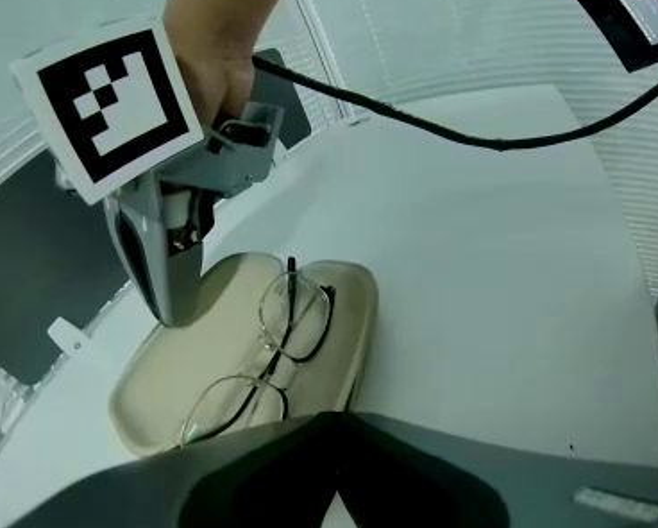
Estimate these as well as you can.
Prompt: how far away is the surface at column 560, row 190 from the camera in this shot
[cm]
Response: 18.5 centimetres

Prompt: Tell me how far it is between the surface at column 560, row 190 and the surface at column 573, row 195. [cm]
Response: 1.3 centimetres

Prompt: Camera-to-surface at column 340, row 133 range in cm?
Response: 59.1 centimetres

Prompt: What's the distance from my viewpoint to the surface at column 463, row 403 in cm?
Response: 10.6 centimetres

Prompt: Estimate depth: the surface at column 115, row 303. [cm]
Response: 36.7 centimetres

